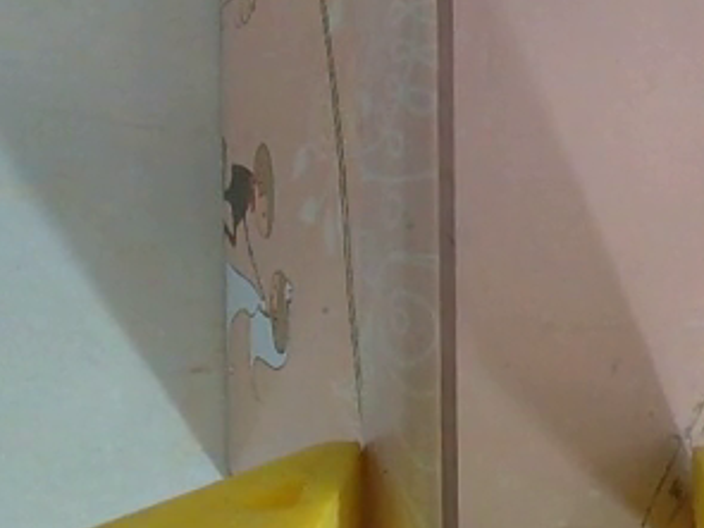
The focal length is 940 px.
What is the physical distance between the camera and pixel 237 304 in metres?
0.150

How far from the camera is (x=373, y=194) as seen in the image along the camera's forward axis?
0.092 meters

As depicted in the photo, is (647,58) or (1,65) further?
(1,65)

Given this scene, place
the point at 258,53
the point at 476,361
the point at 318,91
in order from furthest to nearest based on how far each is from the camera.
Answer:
the point at 258,53 > the point at 318,91 > the point at 476,361

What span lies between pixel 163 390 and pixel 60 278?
0.024 m

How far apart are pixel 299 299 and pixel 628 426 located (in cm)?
4.5

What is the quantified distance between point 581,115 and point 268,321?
0.202 feet

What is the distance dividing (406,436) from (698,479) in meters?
0.027

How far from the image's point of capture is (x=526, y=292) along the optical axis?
0.086 meters

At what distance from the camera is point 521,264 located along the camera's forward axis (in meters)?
0.085

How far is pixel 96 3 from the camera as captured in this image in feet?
0.481

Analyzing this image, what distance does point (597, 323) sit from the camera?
0.089 metres

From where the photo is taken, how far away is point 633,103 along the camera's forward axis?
0.087 metres

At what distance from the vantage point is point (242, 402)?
15.0 centimetres

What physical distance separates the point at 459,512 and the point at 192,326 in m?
0.080

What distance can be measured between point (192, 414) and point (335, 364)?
0.194ft

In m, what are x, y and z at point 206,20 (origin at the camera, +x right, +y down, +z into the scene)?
(-0.023, -0.039, 0.152)

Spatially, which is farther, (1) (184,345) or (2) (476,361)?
(1) (184,345)

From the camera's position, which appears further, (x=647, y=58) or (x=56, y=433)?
(x=56, y=433)

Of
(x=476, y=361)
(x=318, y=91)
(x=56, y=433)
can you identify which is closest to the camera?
(x=476, y=361)

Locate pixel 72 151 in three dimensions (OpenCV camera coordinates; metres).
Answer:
(-0.041, -0.017, 0.148)

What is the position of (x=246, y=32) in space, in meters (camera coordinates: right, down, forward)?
(-0.015, -0.034, 0.137)

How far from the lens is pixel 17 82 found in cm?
14.5
